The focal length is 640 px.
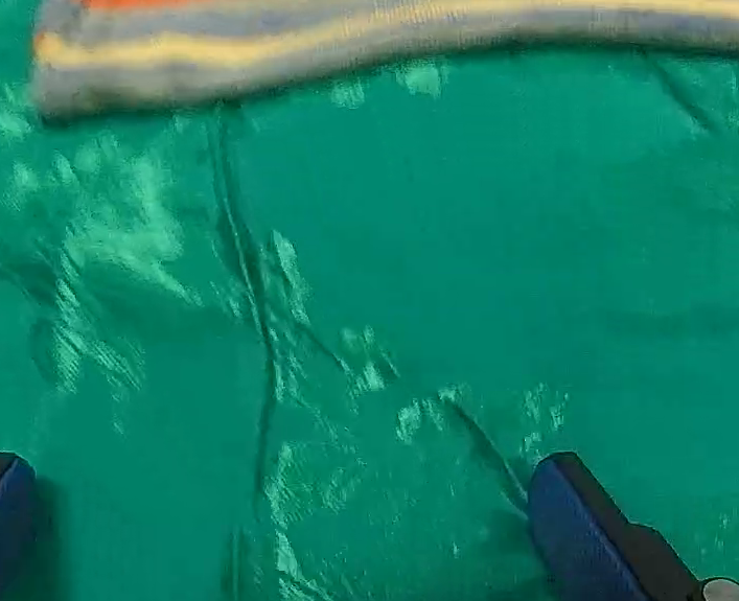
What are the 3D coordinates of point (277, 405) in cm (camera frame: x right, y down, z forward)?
(-1.8, 2.0, 12.3)

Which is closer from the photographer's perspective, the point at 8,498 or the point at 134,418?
the point at 8,498

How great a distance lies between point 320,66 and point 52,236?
8.0cm

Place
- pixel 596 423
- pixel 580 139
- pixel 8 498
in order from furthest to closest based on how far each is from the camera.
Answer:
pixel 580 139 → pixel 596 423 → pixel 8 498

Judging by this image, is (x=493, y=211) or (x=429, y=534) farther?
(x=493, y=211)

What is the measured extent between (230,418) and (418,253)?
53 mm

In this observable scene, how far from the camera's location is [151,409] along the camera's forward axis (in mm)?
122

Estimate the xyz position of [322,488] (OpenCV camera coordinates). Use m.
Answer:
(-0.008, 0.035, 0.116)

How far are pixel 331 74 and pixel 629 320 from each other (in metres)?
0.095

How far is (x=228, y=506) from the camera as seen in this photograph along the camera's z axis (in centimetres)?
11.4

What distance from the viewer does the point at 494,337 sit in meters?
0.130

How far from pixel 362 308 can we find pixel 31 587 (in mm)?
89

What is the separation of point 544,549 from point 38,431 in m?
0.103

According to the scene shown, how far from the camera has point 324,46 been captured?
6.27 inches

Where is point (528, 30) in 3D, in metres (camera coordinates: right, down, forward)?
(0.046, -0.073, 0.163)

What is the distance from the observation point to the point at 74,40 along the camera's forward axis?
16.6 cm

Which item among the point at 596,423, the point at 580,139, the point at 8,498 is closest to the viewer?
the point at 8,498

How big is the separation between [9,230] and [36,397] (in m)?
0.047

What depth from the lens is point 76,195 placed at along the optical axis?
0.477ft

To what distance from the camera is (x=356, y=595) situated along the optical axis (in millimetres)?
107

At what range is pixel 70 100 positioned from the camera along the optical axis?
0.513ft

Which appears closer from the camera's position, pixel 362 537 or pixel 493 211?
pixel 362 537

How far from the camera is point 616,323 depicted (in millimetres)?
131
